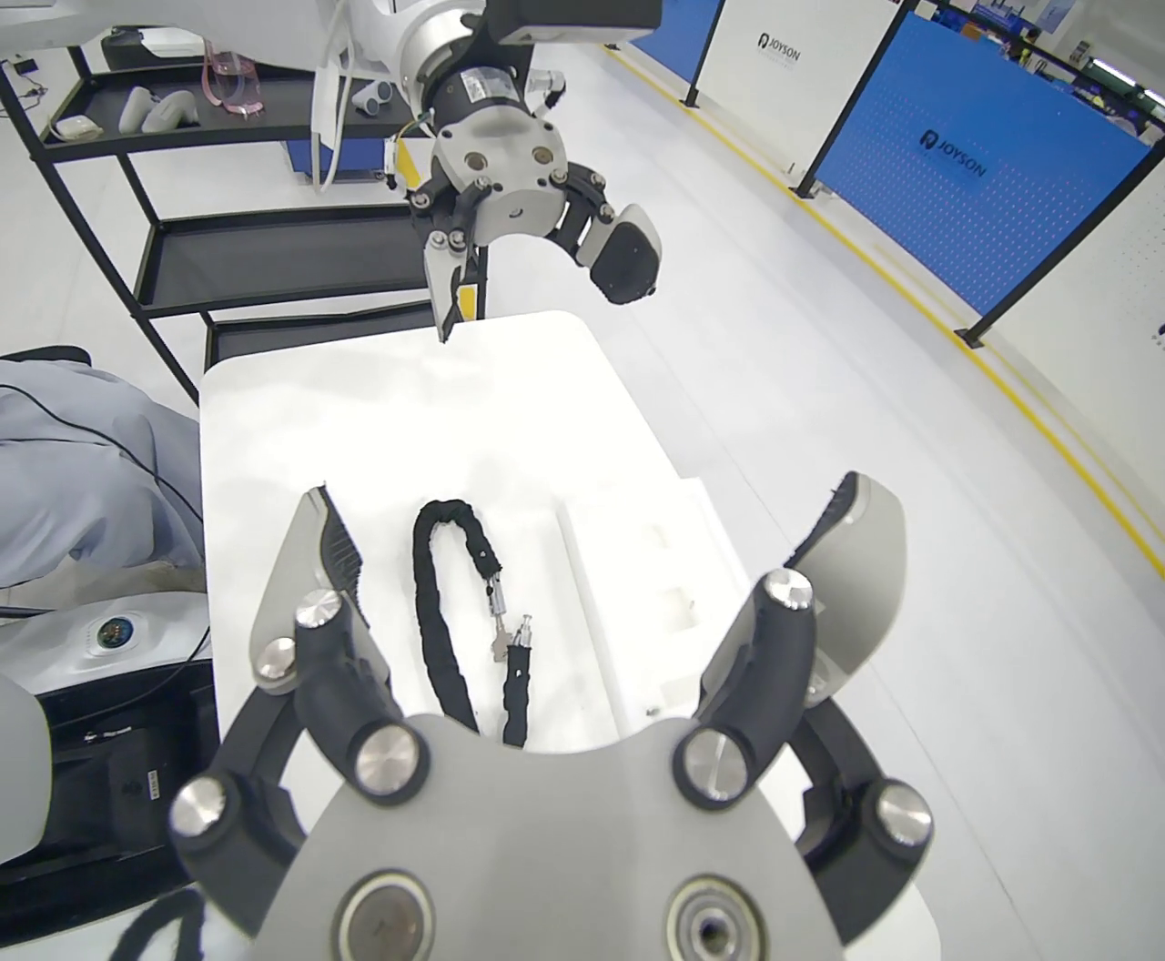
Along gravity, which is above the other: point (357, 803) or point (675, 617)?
Point (357, 803)
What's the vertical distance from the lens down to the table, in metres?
About 0.518 metres
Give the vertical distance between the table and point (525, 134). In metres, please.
About 0.407 metres
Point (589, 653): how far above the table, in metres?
About 0.000 metres
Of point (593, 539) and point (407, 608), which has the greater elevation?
Point (593, 539)
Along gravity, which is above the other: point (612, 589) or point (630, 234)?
Point (630, 234)
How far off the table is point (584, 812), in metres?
About 0.452 metres
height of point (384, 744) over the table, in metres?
About 0.446 metres
